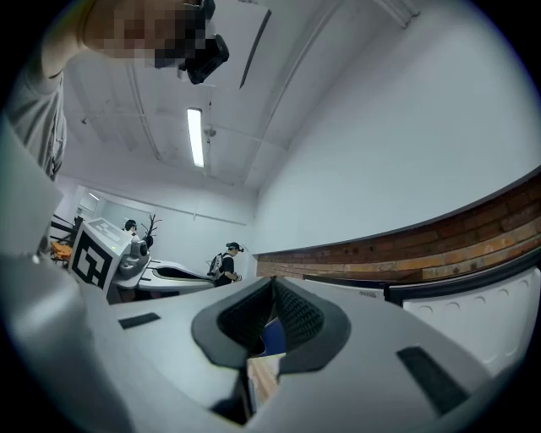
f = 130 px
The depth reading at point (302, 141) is 1.54 m.
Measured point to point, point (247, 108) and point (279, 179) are 1.21 m apart.
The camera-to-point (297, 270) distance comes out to 1.33 m.
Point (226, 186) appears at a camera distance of 3.24 m.
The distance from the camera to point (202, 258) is 2.59 m.
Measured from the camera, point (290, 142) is 1.94 m away.
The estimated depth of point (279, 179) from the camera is 2.09 m.
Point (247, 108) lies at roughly 1.53 m from the camera.
